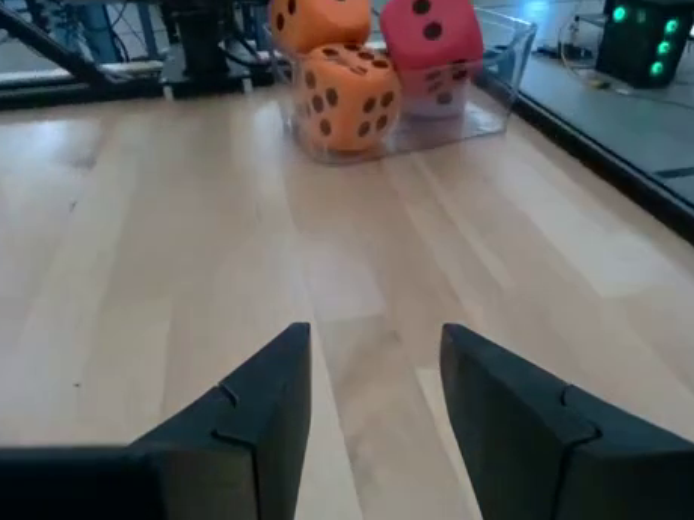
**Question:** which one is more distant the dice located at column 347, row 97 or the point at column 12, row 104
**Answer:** In terms of distance to the camera, between the dice located at column 347, row 97 and the point at column 12, row 104 the larger belongs to the point at column 12, row 104.

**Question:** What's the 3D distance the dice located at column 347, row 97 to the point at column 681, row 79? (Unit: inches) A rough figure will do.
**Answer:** A straight line from the dice located at column 347, row 97 to the point at column 681, row 79 would be 137 inches long.

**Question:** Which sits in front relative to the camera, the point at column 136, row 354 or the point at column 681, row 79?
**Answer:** Comparing the point at column 136, row 354 and the point at column 681, row 79, the smaller distance from the camera belongs to the point at column 136, row 354.

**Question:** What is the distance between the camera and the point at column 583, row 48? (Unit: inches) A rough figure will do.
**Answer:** Along the camera's viewing axis, the point at column 583, row 48 is 132 inches out.

